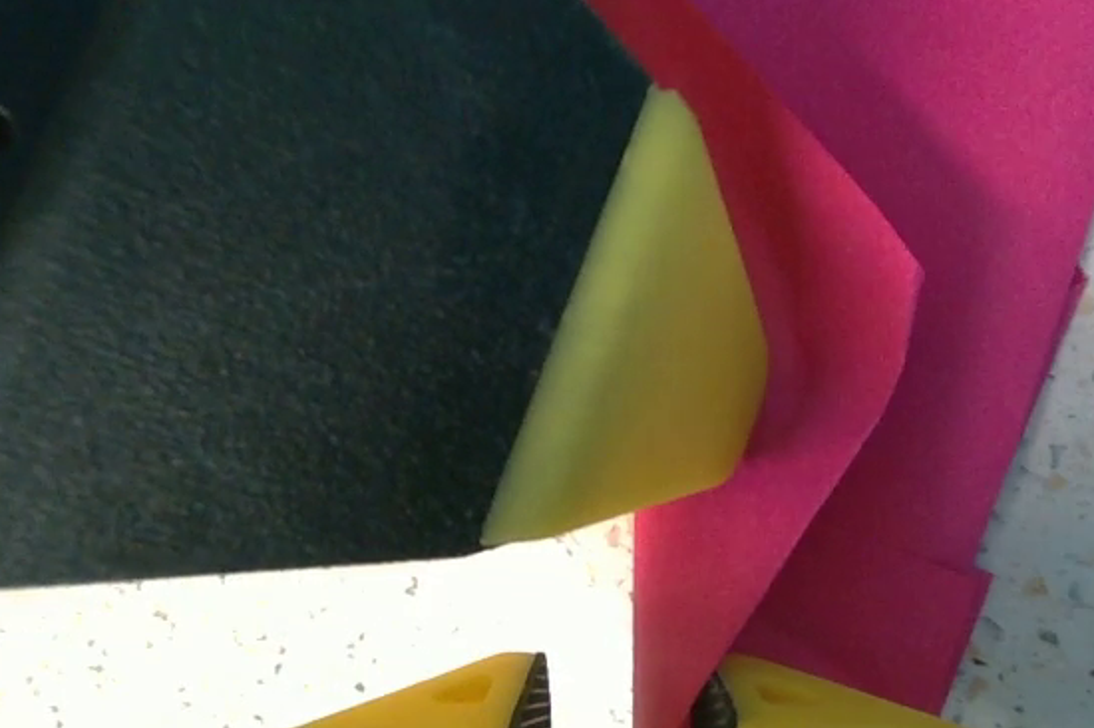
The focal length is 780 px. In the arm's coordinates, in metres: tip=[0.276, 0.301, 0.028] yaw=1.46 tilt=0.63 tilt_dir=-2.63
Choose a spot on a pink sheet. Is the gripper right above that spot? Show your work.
Pink sheet: pixel (957, 56)
Spot straight below the gripper: (633, 681)
Gap right in the image: about 0.039 m
Gap up in the image: about 0.077 m
Image right, in the arm's axes = (cos(yaw), sin(yaw)) = (cos(1.46), sin(1.46)) = (0.111, 0.994)
Image up, in the arm's axes = (-sin(yaw), cos(yaw)) = (-0.994, 0.111)
Move = gap right * image right + gap up * image up = 0.039 * (0.111, 0.994) + 0.077 * (-0.994, 0.111) = (-0.072, 0.047) m
New position = tip + move = (0.276, 0.301) + (-0.072, 0.047) = (0.204, 0.348) m
Distance to move = sqrt((-0.072)^2 + 0.047^2) = 0.086 m
Lined up (within 0.02 m)? 0.086 >= 0.02, so no
